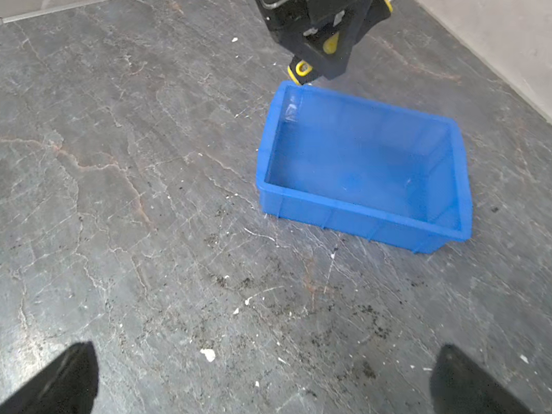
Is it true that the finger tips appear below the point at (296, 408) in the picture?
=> No.
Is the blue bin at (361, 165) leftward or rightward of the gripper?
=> Should be right.
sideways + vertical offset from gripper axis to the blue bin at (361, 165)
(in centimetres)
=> It's 10.8 cm to the right and 10.2 cm down in the gripper's frame.
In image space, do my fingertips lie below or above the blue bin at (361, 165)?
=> In the image, the fingertips are below the blue bin at (361, 165).
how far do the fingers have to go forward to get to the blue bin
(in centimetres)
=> 29.0 cm more.
